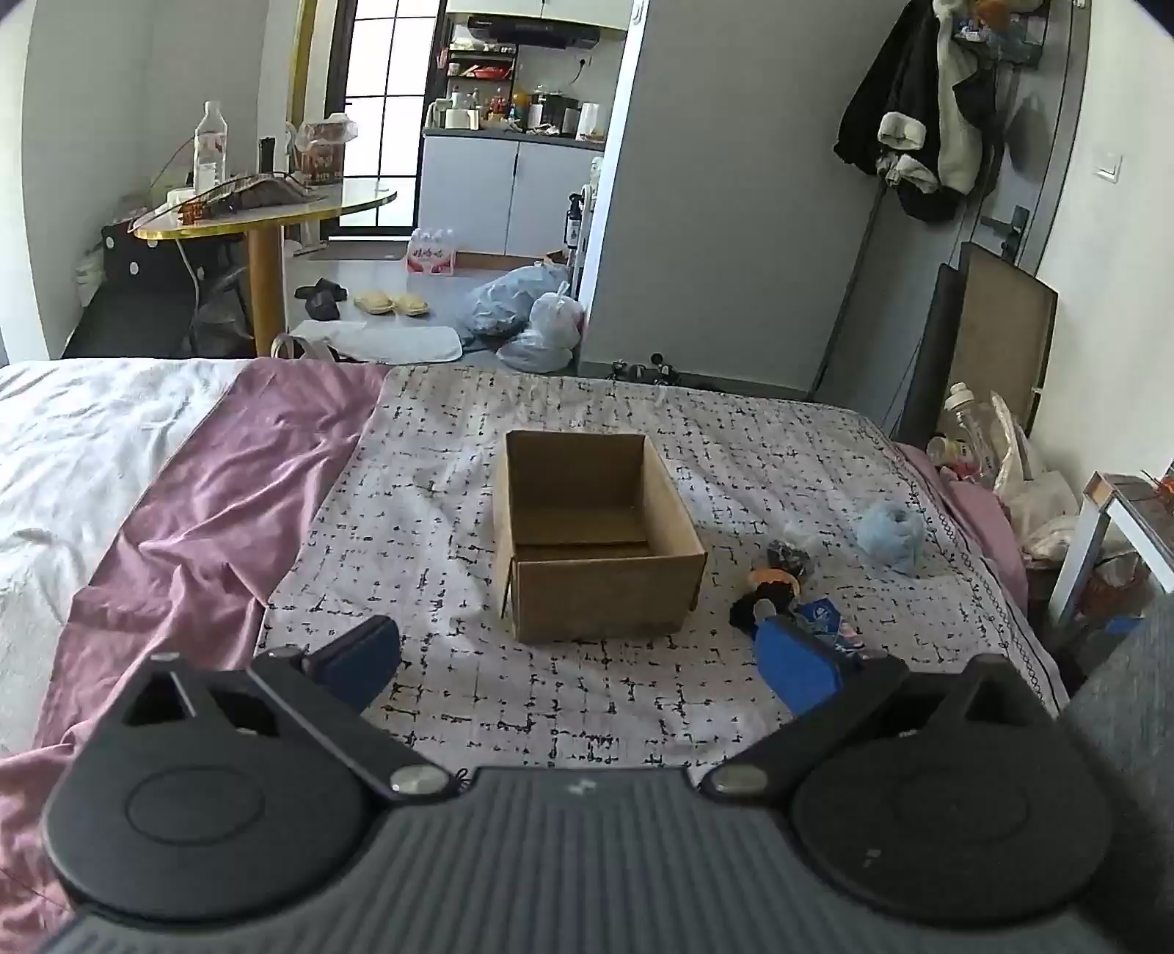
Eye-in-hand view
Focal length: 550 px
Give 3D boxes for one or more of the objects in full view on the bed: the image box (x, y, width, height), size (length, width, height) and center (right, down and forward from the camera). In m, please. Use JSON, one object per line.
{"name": "cardboard box", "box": [493, 431, 214, 213], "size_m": [0.216, 0.172, 0.106], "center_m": [-0.003, 0.050, 0.532]}

